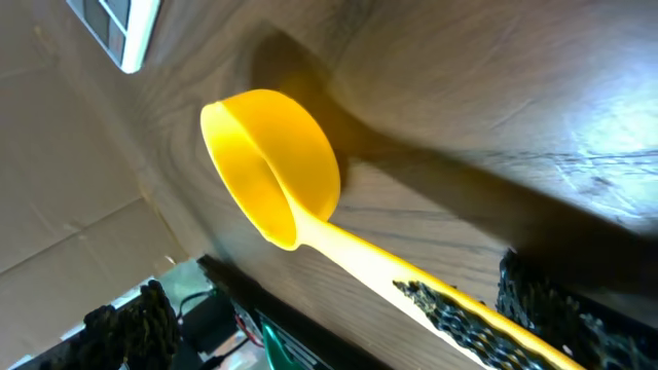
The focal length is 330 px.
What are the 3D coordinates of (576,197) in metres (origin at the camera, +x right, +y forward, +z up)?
(0.054, 0.071, -0.003)

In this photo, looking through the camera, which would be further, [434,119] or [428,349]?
[428,349]

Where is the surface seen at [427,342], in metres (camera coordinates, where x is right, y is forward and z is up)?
(0.047, 0.155, -0.074)

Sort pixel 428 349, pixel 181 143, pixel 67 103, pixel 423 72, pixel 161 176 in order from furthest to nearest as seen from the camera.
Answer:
pixel 67 103 > pixel 161 176 > pixel 181 143 > pixel 428 349 > pixel 423 72

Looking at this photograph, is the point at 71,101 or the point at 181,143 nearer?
the point at 181,143

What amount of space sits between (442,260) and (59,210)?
0.984 m

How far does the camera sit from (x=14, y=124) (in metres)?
0.766

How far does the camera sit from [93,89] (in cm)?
58.6

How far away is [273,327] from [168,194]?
1.123 ft

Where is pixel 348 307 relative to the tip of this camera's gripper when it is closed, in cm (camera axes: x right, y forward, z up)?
(1.4, 11.4, -4.3)

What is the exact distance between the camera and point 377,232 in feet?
0.450

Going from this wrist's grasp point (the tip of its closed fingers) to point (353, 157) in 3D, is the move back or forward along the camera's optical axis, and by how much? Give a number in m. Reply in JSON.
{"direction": "forward", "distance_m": 0.028}

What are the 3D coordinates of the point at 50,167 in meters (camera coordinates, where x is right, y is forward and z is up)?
(-0.667, 0.801, 0.040)

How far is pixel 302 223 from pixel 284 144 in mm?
27

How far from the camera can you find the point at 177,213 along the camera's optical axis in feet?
2.007

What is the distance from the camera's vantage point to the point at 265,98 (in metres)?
0.119

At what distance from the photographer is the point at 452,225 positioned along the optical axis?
103 millimetres

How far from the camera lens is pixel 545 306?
7.4cm

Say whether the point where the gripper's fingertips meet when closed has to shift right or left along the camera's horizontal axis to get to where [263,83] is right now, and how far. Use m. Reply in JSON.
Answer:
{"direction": "left", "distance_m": 0.026}

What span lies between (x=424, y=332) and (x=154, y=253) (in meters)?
0.940

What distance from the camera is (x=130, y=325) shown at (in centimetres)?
7.4

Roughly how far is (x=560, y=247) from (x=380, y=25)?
2.77 inches

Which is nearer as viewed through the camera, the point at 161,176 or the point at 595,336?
the point at 595,336

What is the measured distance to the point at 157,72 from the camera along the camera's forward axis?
24.7cm

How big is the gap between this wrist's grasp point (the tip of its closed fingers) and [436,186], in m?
0.048

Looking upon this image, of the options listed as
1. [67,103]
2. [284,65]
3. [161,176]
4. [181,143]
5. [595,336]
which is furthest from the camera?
[67,103]

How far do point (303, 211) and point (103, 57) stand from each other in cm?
39.4
